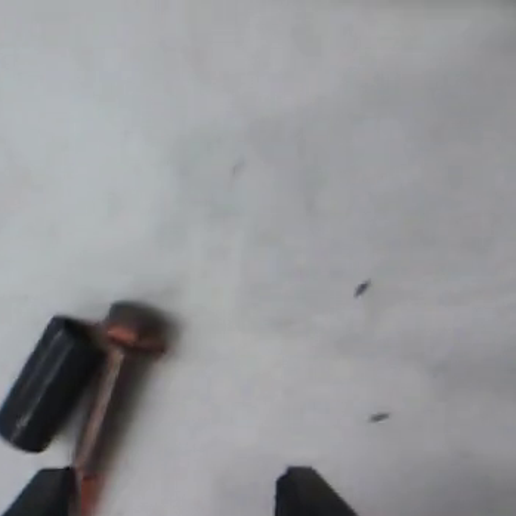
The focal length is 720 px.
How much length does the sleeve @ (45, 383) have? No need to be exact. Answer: 4 cm.
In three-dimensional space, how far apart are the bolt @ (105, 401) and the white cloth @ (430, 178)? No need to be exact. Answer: 10 cm.
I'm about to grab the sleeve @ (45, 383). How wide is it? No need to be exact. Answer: 2 cm.
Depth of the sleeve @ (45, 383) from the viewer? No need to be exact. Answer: 20 cm.
